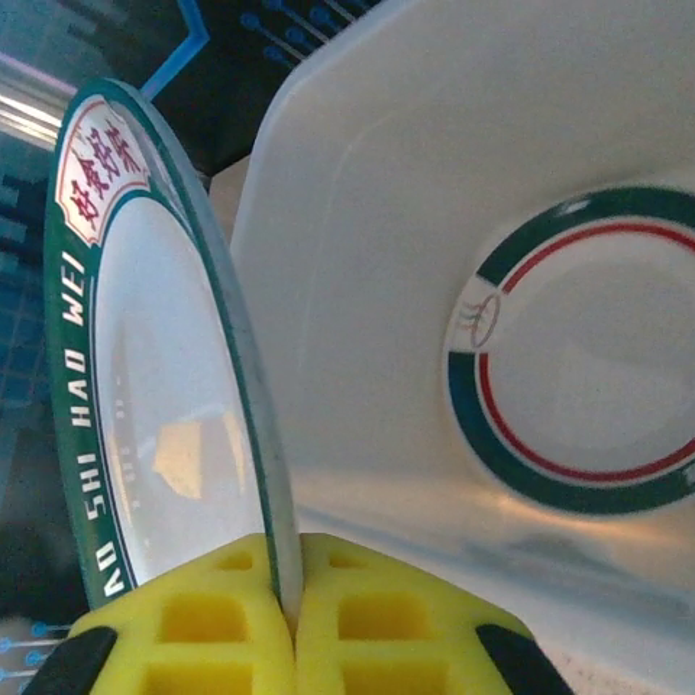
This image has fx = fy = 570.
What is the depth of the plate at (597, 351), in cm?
30.8
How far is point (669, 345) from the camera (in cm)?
27.5
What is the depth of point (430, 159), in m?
0.328
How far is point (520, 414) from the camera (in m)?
0.329
